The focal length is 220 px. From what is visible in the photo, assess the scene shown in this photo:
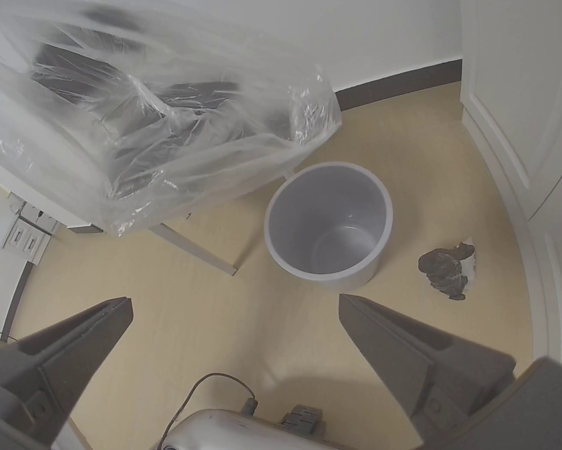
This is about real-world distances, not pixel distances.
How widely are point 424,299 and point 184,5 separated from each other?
1.042 metres

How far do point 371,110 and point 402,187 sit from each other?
1.180 feet

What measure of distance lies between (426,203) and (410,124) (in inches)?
11.80

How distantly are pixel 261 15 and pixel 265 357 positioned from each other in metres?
0.979

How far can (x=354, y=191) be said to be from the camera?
1.537 feet

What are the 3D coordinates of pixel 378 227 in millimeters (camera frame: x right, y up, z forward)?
(204, -9, 466)

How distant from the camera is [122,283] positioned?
886mm

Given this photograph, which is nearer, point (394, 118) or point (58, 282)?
point (394, 118)

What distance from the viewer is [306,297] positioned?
0.588 metres

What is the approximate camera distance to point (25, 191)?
2.612 ft

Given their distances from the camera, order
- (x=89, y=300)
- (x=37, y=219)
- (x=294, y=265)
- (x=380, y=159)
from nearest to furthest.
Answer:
1. (x=294, y=265)
2. (x=380, y=159)
3. (x=89, y=300)
4. (x=37, y=219)

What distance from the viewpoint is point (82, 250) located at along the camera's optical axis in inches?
47.03

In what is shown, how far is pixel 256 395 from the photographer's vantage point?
51.1 cm

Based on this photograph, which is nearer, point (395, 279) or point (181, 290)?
point (395, 279)

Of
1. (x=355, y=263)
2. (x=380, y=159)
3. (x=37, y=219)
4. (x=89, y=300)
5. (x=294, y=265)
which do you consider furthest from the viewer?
(x=37, y=219)

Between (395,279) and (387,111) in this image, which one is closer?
(395,279)

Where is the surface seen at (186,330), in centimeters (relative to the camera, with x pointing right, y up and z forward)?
(-29.1, -35.4, 66.6)

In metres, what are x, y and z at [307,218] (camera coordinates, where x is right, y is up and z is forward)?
(0.065, 0.016, 0.553)

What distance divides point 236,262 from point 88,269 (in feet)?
3.588

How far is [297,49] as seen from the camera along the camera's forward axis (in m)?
0.607

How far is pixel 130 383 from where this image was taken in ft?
2.075

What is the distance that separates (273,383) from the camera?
0.514m

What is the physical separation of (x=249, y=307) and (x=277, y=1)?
0.906m
